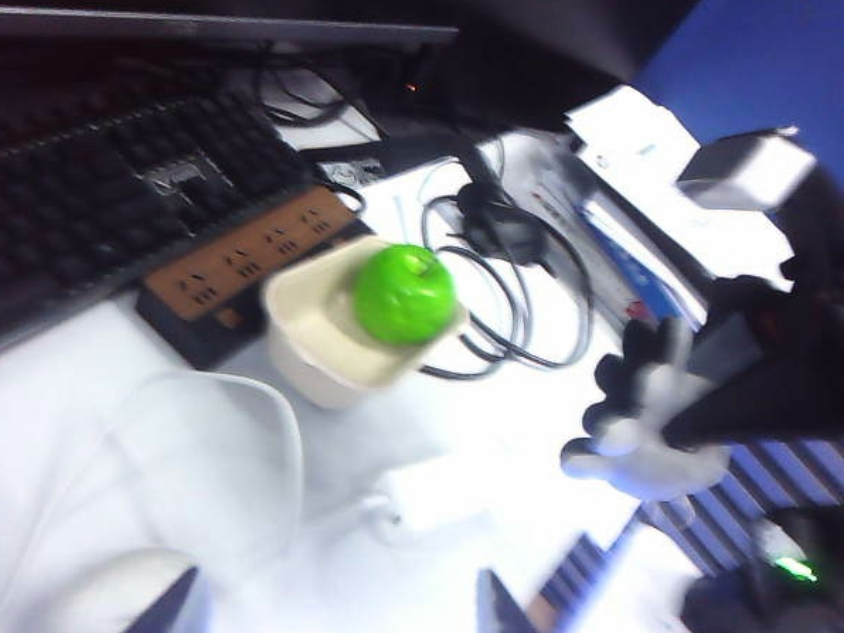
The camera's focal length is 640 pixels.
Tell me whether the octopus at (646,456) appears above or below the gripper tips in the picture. above
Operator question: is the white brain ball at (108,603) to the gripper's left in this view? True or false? true
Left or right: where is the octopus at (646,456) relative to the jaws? right
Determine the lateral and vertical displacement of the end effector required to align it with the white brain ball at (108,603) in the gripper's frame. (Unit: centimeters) 12.5 cm to the left; 17.3 cm down
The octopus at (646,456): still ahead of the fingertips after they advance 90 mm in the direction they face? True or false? true
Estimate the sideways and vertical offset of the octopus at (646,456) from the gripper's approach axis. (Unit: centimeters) 11.6 cm to the right; 11.2 cm down
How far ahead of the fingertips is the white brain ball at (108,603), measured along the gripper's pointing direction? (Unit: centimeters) 12.7 cm
